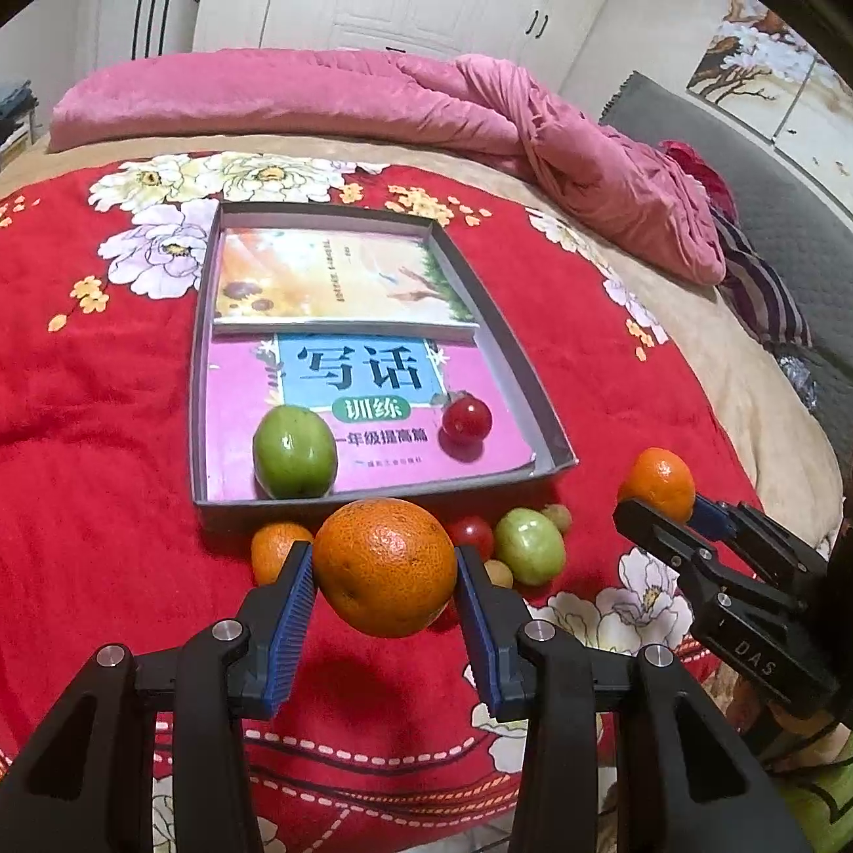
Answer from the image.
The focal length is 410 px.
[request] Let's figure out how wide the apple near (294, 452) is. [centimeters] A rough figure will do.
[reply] About 4 centimeters.
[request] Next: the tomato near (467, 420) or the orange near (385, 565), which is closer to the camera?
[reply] The orange, it seems.
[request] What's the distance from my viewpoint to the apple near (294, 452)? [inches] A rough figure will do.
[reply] It's roughly 7 inches from the lens.
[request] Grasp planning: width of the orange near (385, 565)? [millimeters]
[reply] Something like 40 millimeters.
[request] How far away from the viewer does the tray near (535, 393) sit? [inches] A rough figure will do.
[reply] Close to 11 inches.
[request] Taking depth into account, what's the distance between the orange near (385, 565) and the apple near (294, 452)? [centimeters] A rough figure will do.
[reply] roughly 10 centimeters
